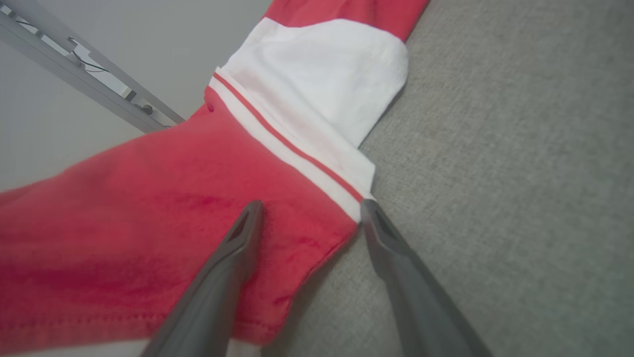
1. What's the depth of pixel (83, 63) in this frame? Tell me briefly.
In this image, the depth of pixel (83, 63) is roughly 38.6 cm.
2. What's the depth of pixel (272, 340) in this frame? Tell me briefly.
In this image, the depth of pixel (272, 340) is roughly 10.0 cm.
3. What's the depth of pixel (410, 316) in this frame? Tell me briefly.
In this image, the depth of pixel (410, 316) is roughly 6.1 cm.
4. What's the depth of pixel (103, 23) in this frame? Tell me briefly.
In this image, the depth of pixel (103, 23) is roughly 38.3 cm.
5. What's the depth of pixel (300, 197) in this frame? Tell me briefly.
In this image, the depth of pixel (300, 197) is roughly 11.3 cm.
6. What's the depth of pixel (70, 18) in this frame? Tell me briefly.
In this image, the depth of pixel (70, 18) is roughly 35.5 cm.
